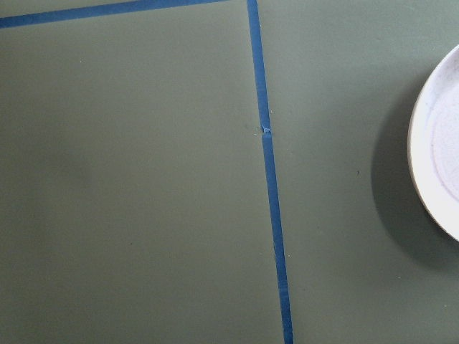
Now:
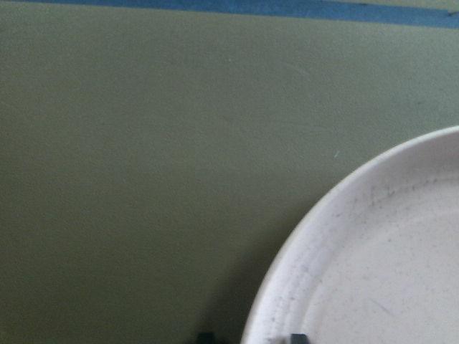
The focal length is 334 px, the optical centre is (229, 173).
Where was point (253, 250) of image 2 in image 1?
[396, 102]
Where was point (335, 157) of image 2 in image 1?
[432, 51]
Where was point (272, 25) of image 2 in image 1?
out of view
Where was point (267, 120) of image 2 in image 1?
[396, 37]
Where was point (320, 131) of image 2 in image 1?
[423, 39]
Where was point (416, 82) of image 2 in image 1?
out of view
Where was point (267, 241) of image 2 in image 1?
[403, 97]
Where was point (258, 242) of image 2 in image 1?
[398, 98]
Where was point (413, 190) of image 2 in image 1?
out of view
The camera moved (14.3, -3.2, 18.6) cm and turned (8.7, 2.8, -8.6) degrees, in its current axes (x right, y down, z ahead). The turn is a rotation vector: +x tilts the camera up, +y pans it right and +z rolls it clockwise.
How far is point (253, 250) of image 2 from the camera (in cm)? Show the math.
Same point in image 1: (396, 102)
Lens distortion: small
Corrected for the turn = (396, 102) rotated by (-8.7, -2.8, 8.6) degrees = (378, 178)
Shift in x = 378 − 253 = 125 px
Pixels from centre = 378 − 229 = 149 px
Depth = (focal length × move right − pixels from centre × move ahead) ÷ shift = (334 × 14.3 − 149 × 18.6) ÷ 125 = (4776.2 − 2771.4) ÷ 125 = 2004.8 ÷ 125 = 16.0 cm
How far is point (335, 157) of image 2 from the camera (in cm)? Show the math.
Same point in image 1: (432, 51)
Lens distortion: small
Corrected for the turn = (432, 51) rotated by (-8.7, -2.8, 8.6) degrees = (415, 136)
Shift in x = 415 − 335 = 80 px
Pixels from centre = 415 − 229 = 186 px
Depth = (focal length × move right − pixels from centre × move ahead) ÷ shift = (334 × 14.3 − 186 × 18.6) ÷ 80 = (4776.2 − 3459.6) ÷ 80 = 1316.6 ÷ 80 = 16.5 cm
